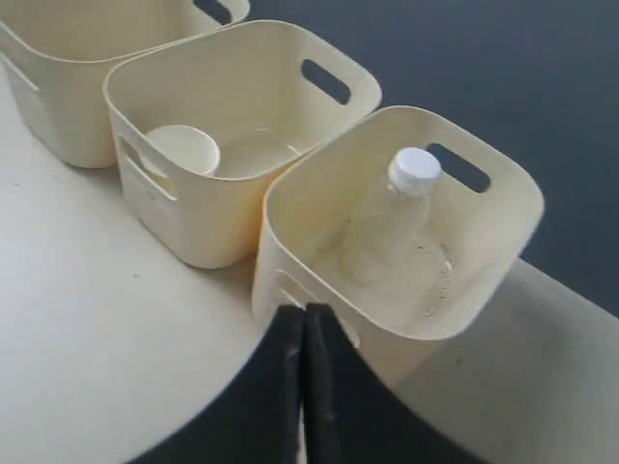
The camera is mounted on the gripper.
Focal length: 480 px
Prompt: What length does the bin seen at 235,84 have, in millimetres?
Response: It's about 284 millimetres long.

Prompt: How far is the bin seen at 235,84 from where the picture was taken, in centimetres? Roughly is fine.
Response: Around 55 centimetres.

